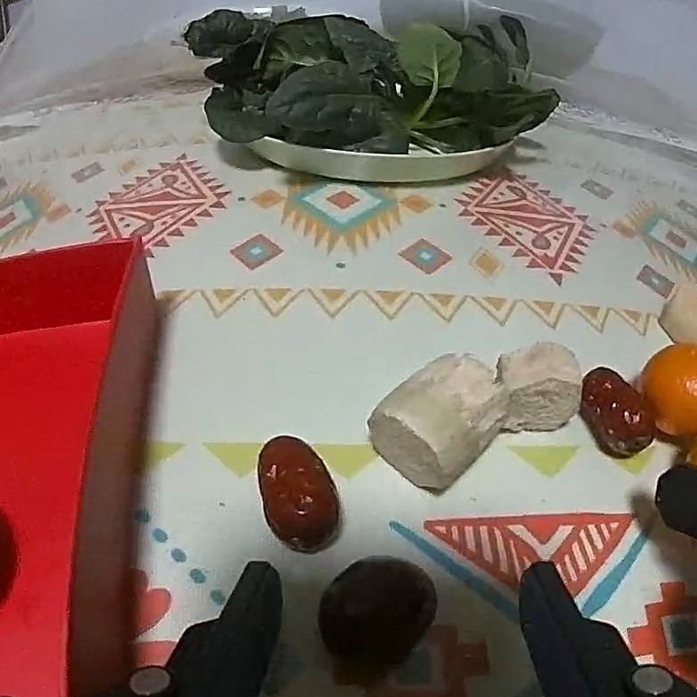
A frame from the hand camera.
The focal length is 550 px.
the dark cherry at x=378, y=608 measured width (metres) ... 0.024
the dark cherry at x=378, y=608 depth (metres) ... 0.111
